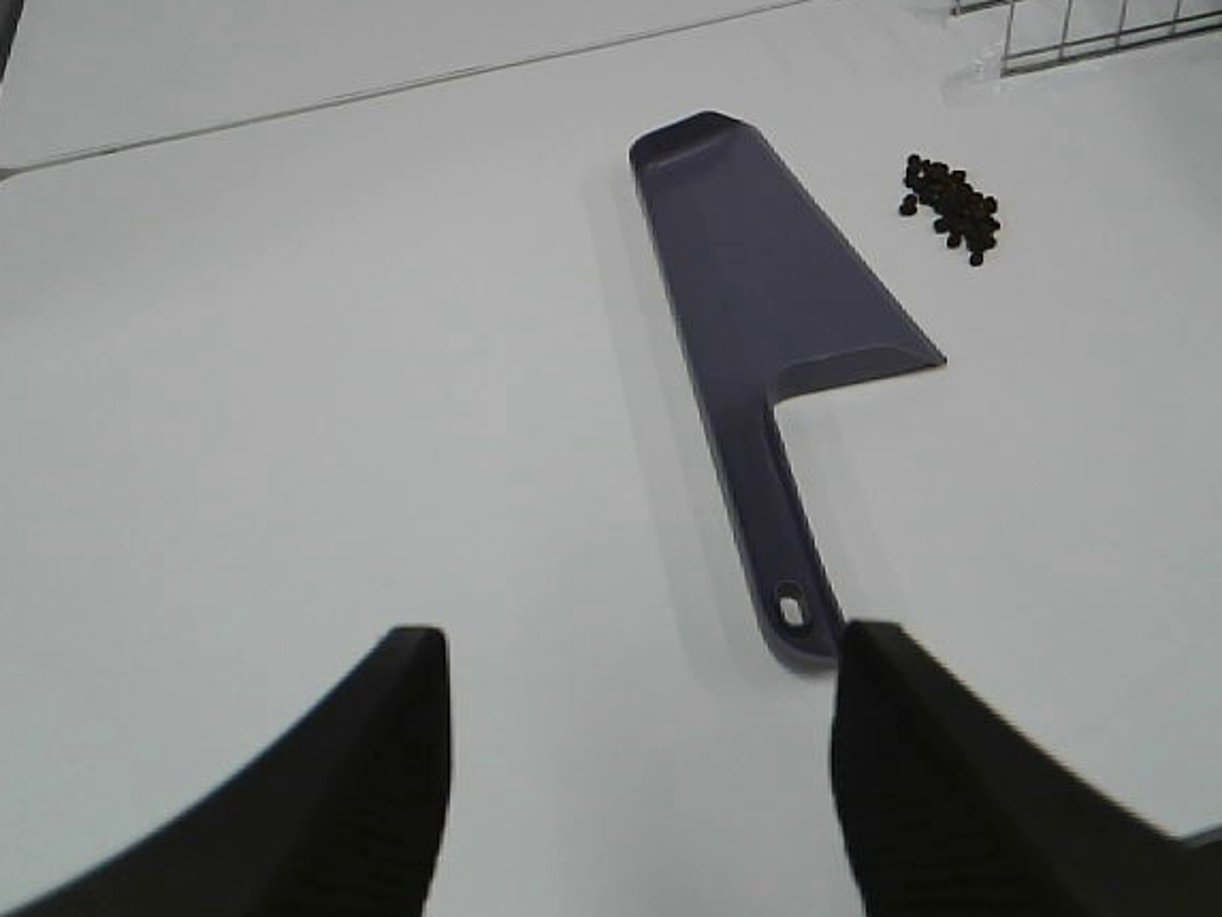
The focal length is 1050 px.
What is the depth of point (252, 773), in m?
0.09
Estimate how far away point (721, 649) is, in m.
0.41
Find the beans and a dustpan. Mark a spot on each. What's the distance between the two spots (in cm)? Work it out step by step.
Beans: pixel (952, 205), depth ~ 56.5 cm
Dustpan: pixel (762, 299), depth ~ 53.1 cm
Gap across the image ~ 11.8 cm
Depth gap = 56.5 - 53.1 = 3.4 cm
Total distance = sqrt(gap across the image**2 + depth gap**2) = sqrt(11.8**2 + 3.4**2) = 12.3 cm
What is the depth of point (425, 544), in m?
0.46
